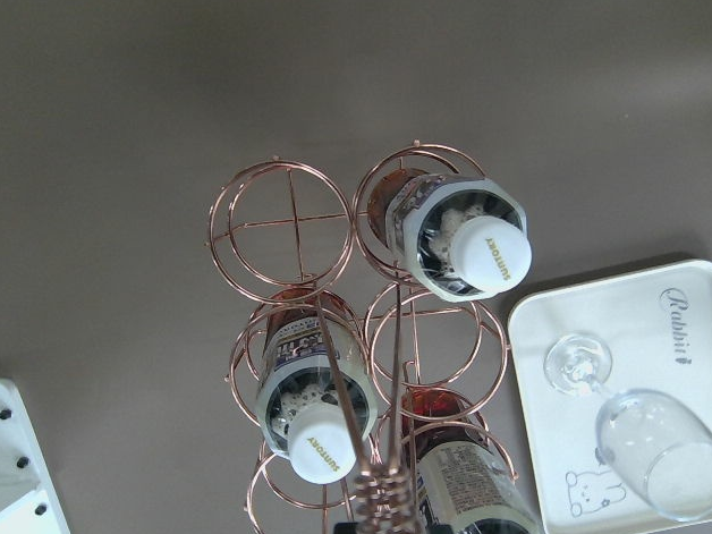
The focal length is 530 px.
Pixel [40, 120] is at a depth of 498 millimeters.
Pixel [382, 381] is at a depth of 556 millimeters.
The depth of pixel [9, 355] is 558 millimeters.
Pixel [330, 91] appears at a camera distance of 490 millimeters.
